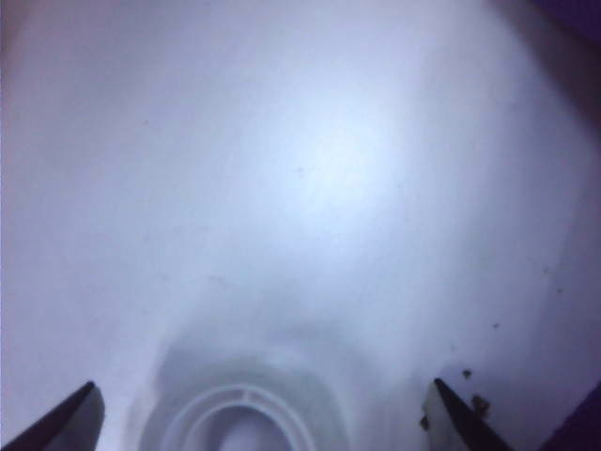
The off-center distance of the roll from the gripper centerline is 6 mm to the left.
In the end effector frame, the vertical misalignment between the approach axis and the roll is 13 mm down.
